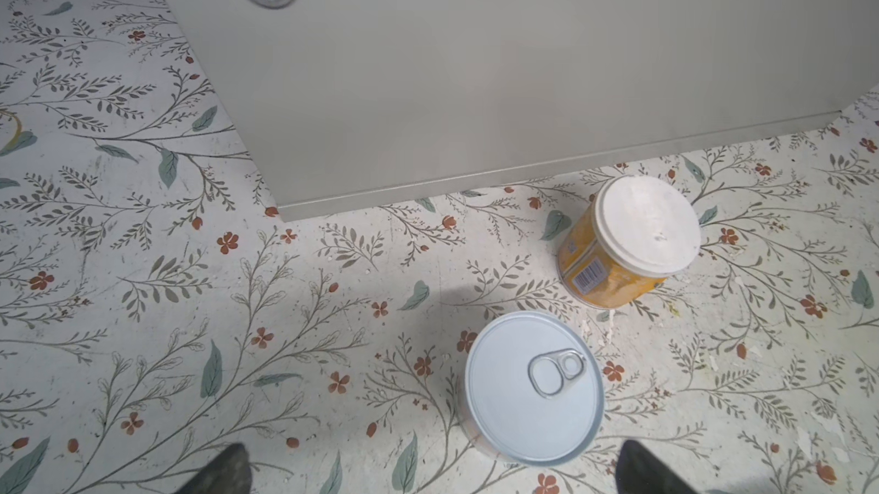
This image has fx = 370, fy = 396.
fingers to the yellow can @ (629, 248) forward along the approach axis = 13.5 centimeters
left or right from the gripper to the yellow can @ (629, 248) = right
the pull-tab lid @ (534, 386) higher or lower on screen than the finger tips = higher
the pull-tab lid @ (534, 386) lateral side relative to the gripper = right
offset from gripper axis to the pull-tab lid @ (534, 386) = right by 5.7 centimeters, down by 6.2 centimeters
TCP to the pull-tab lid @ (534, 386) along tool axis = 8.5 centimeters
